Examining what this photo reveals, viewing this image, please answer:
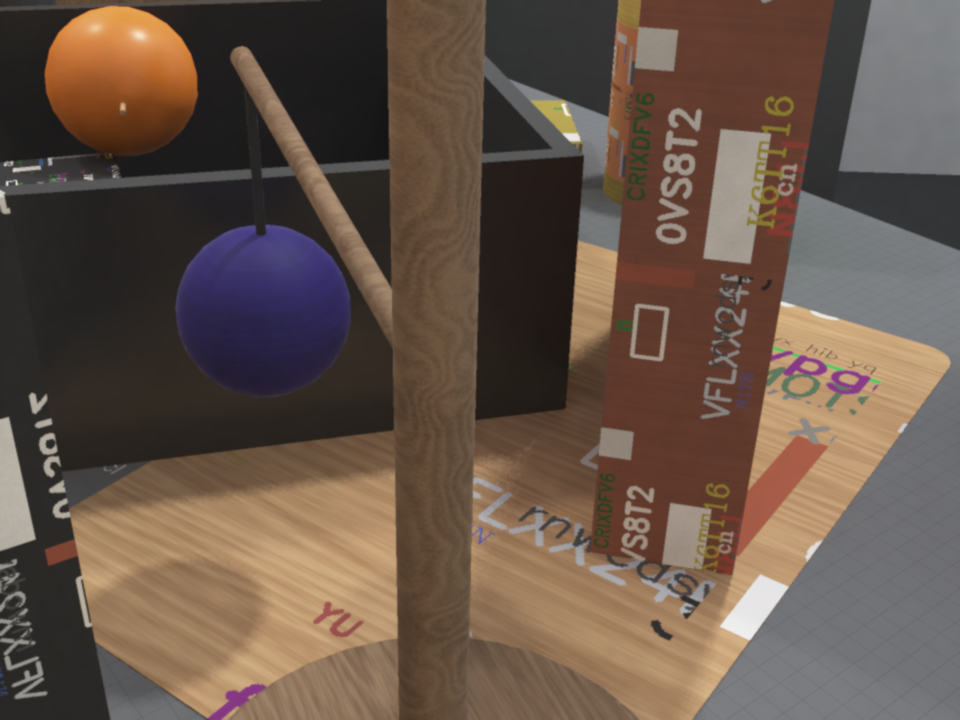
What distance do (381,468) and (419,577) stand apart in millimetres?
217

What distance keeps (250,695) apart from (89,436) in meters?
0.149

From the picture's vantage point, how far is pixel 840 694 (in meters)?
0.365

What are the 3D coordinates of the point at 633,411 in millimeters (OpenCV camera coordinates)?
(53, 18, 388)

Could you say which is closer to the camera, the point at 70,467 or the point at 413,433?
the point at 413,433

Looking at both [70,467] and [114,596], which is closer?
[114,596]

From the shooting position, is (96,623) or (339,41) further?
(339,41)

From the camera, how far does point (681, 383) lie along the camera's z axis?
1.242 ft

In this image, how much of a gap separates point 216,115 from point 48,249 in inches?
11.92

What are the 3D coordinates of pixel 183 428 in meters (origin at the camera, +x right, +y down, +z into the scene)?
(-0.122, 0.028, 0.464)

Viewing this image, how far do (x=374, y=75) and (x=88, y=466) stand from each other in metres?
0.345

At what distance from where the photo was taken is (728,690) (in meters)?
0.366

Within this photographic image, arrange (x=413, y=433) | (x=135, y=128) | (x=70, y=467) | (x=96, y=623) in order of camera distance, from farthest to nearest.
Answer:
(x=135, y=128), (x=70, y=467), (x=96, y=623), (x=413, y=433)

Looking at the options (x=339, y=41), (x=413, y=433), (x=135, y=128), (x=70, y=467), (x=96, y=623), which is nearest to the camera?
(x=413, y=433)

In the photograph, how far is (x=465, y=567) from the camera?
0.834 ft

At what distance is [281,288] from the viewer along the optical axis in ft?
1.137

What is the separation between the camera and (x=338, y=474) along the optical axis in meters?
0.462

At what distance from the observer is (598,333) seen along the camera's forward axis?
57.3 centimetres

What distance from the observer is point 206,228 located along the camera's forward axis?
42.4 cm

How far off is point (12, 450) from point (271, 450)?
291 millimetres

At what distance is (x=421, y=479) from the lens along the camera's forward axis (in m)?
0.237

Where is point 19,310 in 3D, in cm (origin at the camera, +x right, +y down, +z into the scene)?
(-7.2, -0.8, 17.6)

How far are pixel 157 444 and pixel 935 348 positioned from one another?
0.379 meters
